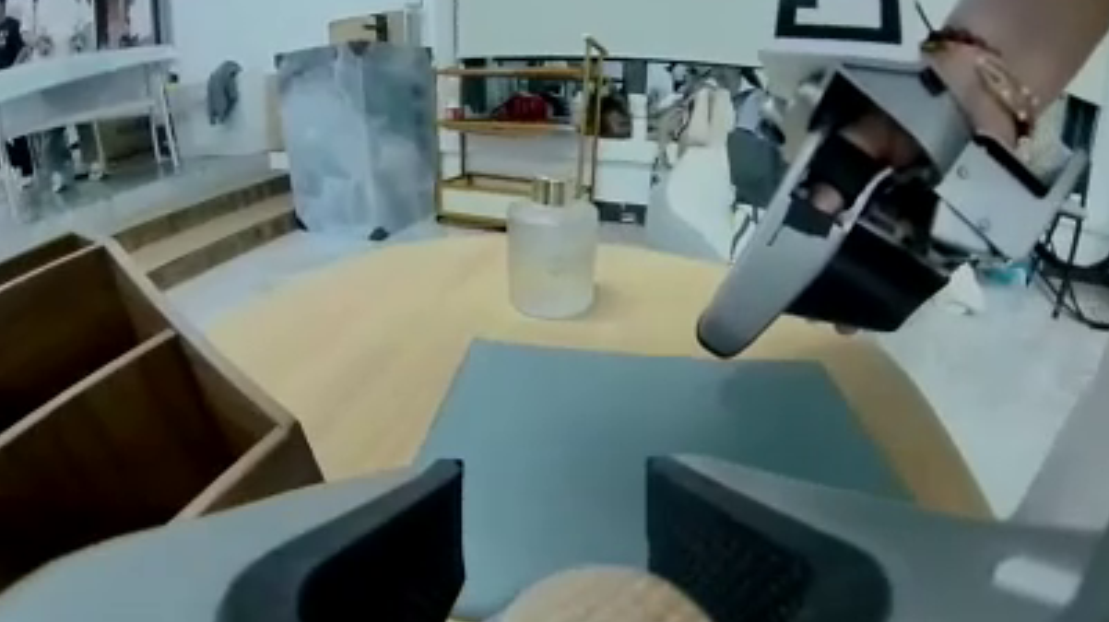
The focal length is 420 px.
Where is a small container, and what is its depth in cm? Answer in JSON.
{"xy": [554, 230], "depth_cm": 28.1}
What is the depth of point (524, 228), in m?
0.28
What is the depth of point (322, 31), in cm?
201.9
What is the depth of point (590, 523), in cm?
14.7
